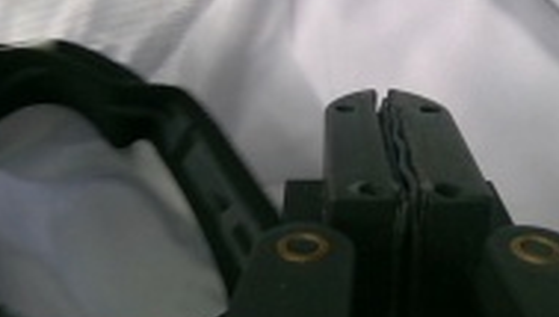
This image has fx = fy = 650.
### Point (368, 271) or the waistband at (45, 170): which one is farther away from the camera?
waistband at (45, 170)

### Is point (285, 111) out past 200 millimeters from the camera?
No

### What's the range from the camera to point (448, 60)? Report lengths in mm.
151

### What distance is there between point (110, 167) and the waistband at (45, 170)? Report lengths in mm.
17

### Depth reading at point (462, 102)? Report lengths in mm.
148

